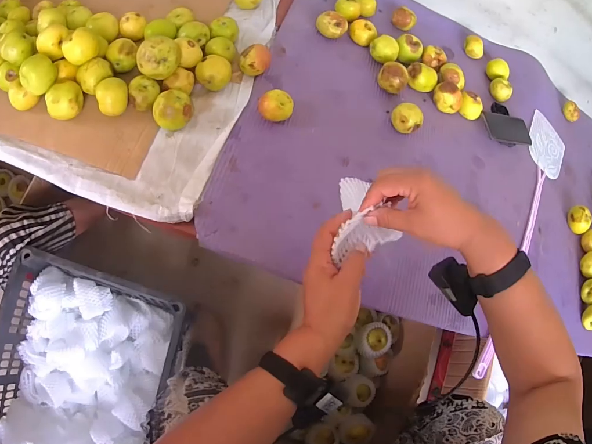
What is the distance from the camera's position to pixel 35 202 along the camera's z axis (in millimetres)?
612

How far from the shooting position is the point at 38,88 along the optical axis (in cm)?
43.3

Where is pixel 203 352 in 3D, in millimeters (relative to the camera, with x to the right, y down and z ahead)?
(-204, 306, 765)

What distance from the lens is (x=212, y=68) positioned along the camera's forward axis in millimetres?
543

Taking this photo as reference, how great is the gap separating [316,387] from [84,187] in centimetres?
42.6

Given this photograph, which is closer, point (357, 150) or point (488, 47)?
point (357, 150)

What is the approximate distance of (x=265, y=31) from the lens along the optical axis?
66.5 cm

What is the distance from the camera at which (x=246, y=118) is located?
568mm

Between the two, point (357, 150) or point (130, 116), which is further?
point (357, 150)

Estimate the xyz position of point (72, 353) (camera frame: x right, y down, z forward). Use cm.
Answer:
(-43.3, 27.7, 57.6)

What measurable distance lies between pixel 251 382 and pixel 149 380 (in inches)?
16.84

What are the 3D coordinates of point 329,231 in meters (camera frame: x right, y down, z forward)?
(0.037, 0.011, 0.393)

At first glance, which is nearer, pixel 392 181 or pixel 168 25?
pixel 392 181

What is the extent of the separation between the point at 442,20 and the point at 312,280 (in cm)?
84.2

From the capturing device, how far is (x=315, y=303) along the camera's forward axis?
37.6cm

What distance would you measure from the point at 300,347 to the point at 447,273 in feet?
0.577

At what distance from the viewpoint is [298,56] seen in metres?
0.647

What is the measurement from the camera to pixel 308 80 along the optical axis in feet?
2.041

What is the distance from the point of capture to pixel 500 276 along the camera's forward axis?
31.2 centimetres

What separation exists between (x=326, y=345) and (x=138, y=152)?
40.2 centimetres

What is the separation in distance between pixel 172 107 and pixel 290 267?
304 millimetres

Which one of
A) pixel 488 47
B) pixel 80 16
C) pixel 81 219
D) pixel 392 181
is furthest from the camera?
pixel 488 47

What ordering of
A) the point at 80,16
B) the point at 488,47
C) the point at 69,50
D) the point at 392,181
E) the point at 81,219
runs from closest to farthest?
the point at 392,181 < the point at 69,50 < the point at 80,16 < the point at 81,219 < the point at 488,47
